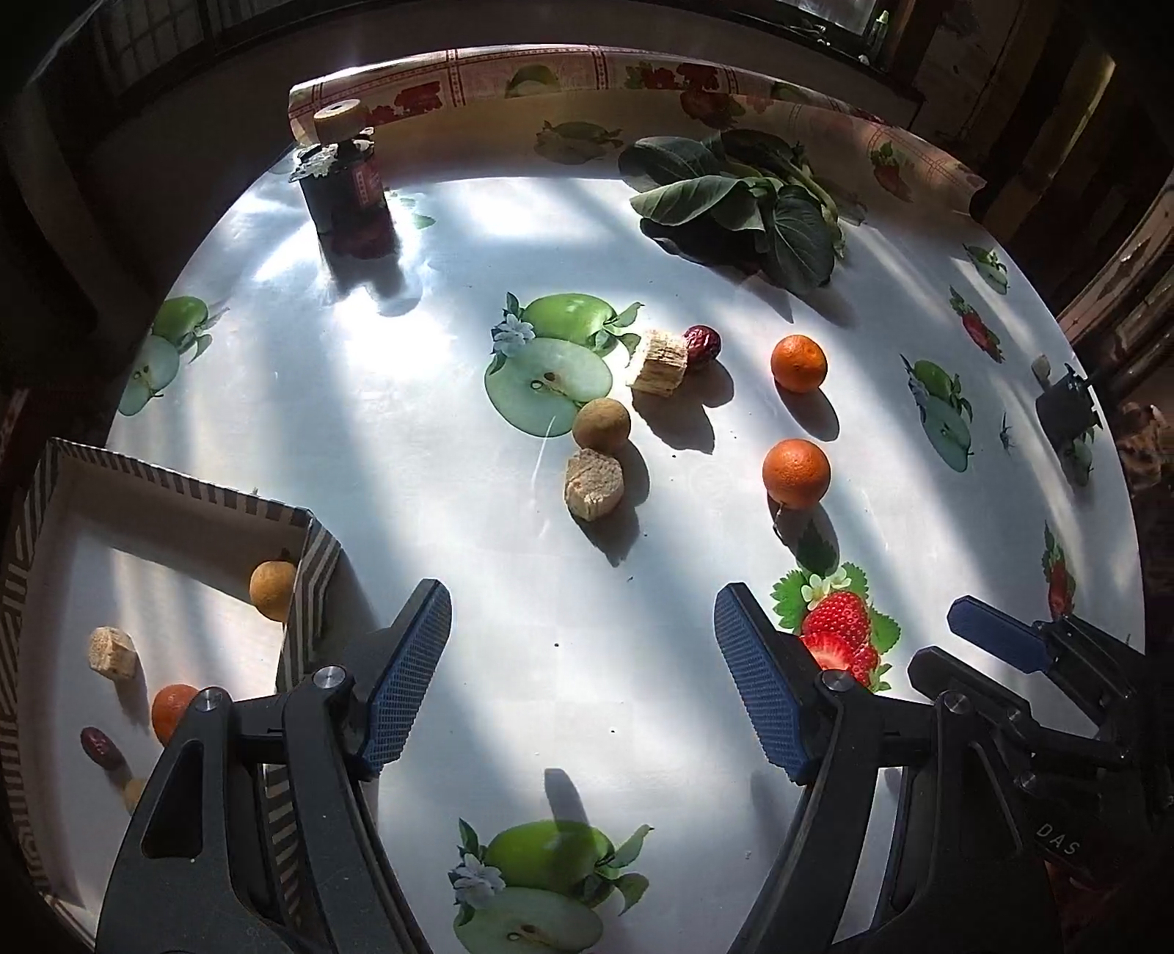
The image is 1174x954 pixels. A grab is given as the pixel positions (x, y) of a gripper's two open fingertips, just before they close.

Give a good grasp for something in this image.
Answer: [[729, 342], [848, 409]]

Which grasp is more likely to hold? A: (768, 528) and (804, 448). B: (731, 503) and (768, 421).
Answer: A

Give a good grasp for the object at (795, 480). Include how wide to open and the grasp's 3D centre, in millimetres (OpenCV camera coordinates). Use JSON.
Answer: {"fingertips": [[751, 438], [819, 529]], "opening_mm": 54, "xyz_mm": [95, 2, 196]}

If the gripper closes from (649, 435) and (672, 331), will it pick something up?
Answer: Yes

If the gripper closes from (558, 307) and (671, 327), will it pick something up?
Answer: No

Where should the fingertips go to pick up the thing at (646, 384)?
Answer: [[605, 368], [697, 382]]

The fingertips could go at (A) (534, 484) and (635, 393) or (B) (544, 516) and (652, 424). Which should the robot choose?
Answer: B

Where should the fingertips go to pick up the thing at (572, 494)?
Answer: [[543, 458], [646, 473]]

